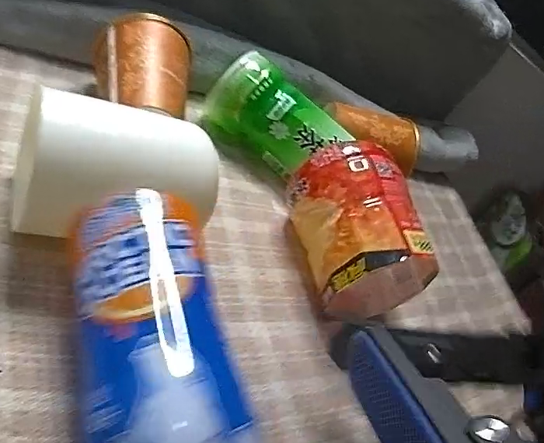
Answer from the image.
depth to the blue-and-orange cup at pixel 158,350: 0.154 meters
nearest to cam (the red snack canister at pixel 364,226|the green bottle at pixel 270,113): The red snack canister
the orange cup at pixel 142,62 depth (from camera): 0.282 meters
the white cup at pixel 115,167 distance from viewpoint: 0.204 meters
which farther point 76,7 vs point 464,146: Point 464,146
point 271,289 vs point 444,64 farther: Point 444,64
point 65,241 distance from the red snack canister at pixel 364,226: 0.170 meters
